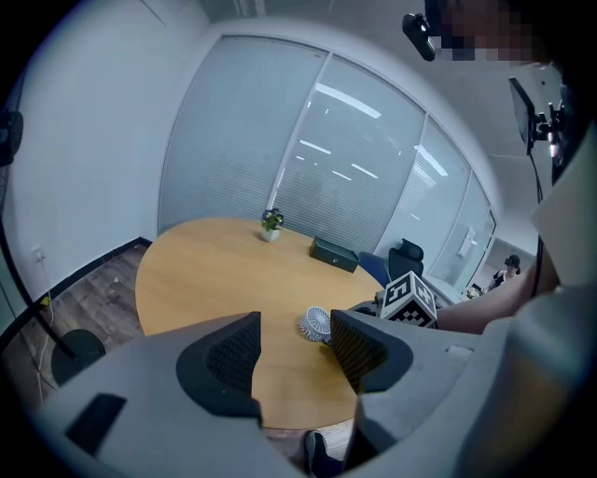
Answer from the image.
1. Which is at a greater distance from the camera, pixel (174, 253) or the fan at (317, 323)?
pixel (174, 253)
2. From the viewpoint of this shot, is pixel (356, 287) under 88 cm away?
yep
3. So how far is the fan at (317, 323) from pixel (419, 257) in centimeters? Digits only.
158
4. Quick one: depth of pixel (354, 244) in centimeters? Digits only.
134
5. Less than 270 cm between the lens and pixel (255, 182)?
yep
6. Straight-line distance, pixel (354, 244) to pixel (356, 287) in centimeters? Digits only.
83
